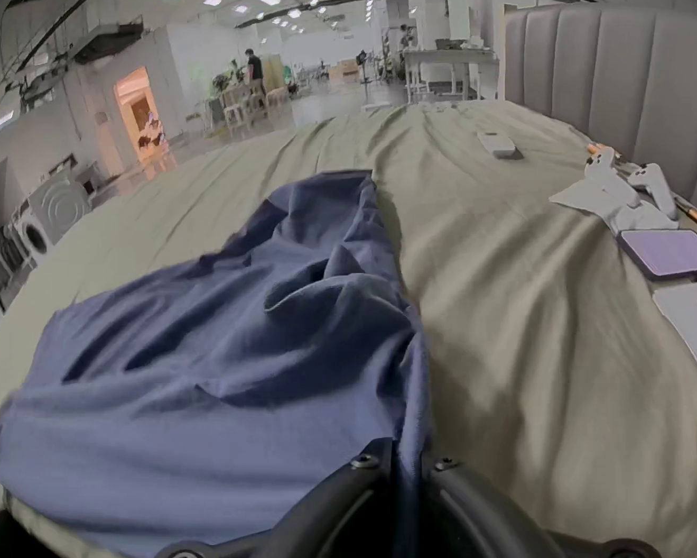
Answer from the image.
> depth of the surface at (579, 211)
28.2 centimetres
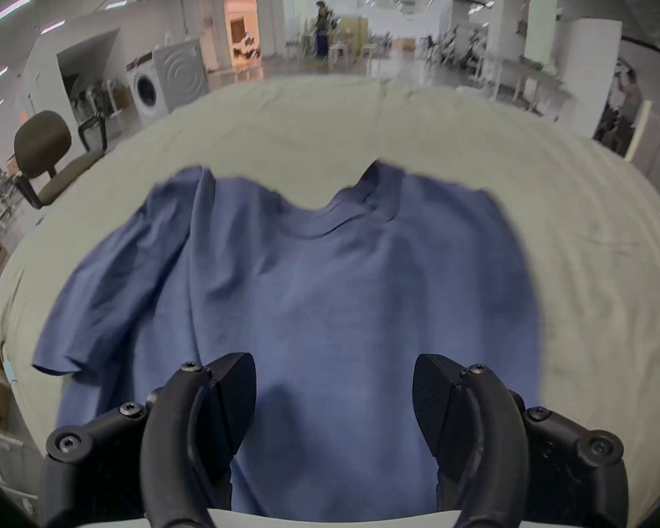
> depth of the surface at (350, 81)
61.0 centimetres
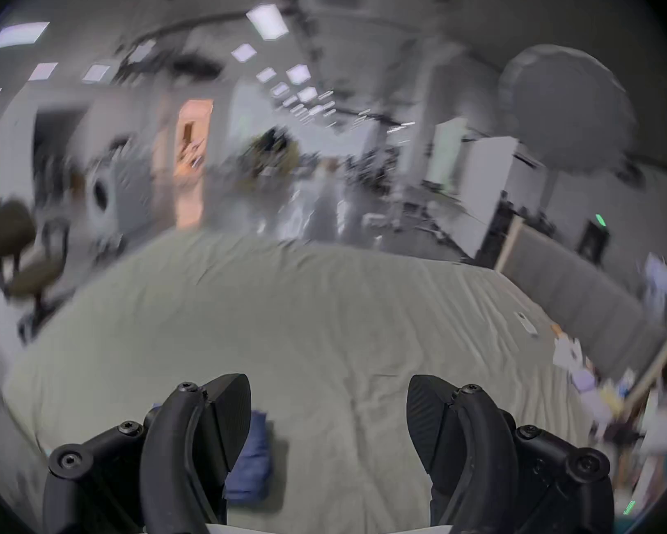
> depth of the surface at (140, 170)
175.7 centimetres
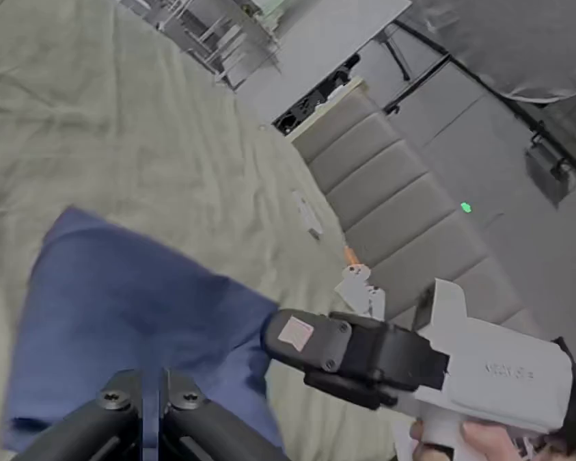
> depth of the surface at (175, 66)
86.4 centimetres
